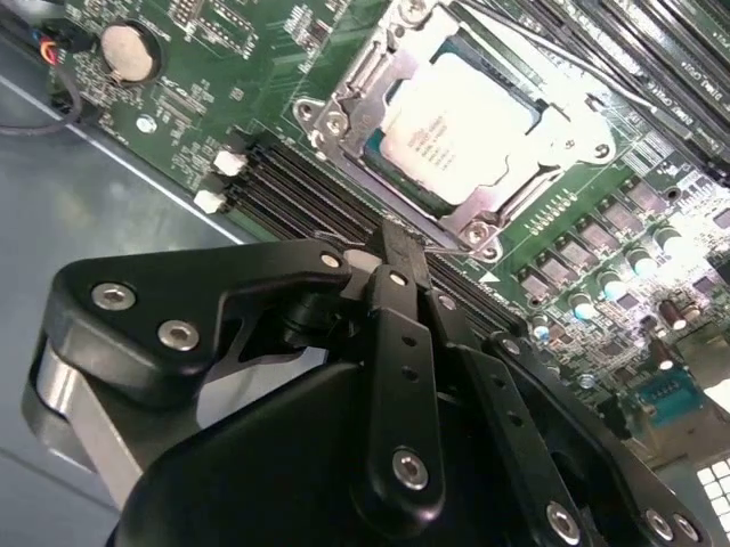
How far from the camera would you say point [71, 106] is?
18.4 centimeters.

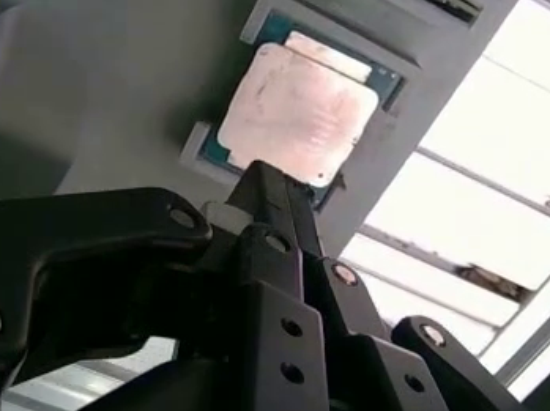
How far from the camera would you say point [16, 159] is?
22.3 centimeters.

